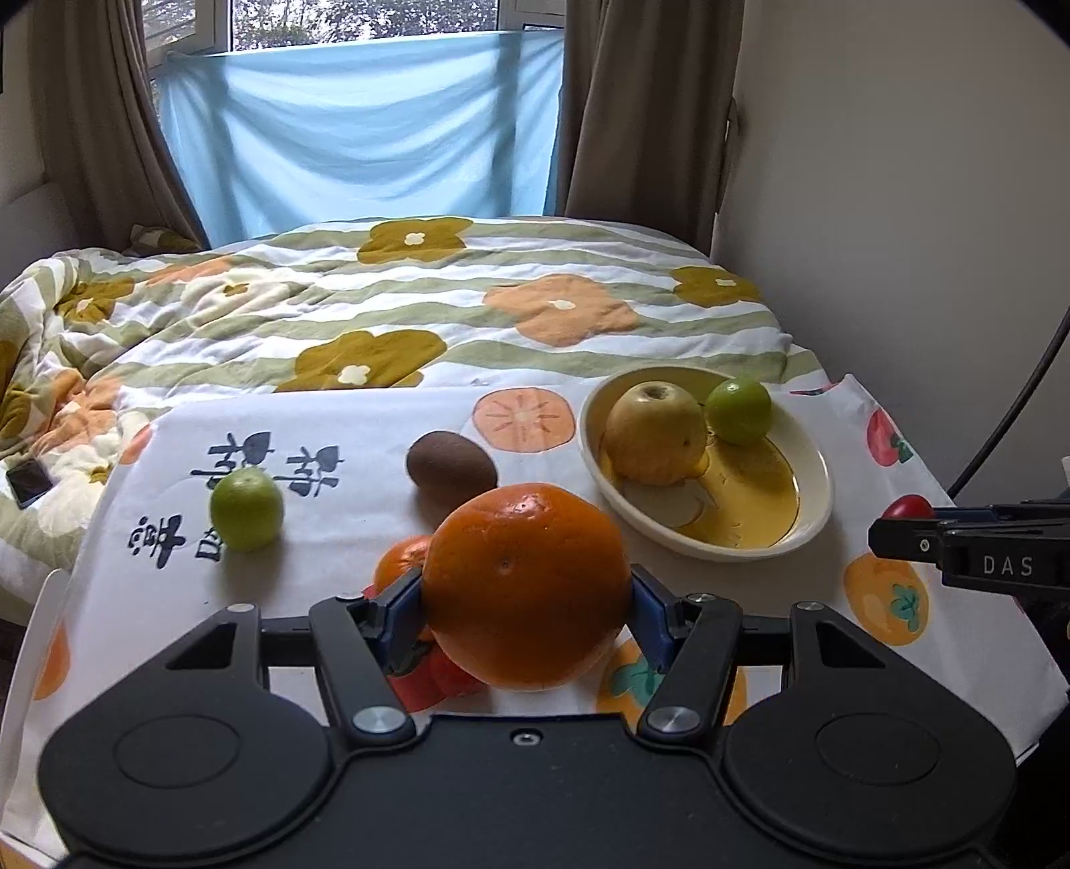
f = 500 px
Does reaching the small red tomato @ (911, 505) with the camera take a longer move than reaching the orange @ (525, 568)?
yes
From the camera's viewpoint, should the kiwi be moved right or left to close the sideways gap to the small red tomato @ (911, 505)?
right
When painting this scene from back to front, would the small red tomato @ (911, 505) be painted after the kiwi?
yes
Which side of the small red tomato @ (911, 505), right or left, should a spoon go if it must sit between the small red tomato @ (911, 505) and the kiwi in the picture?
left
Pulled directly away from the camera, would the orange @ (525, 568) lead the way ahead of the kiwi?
no
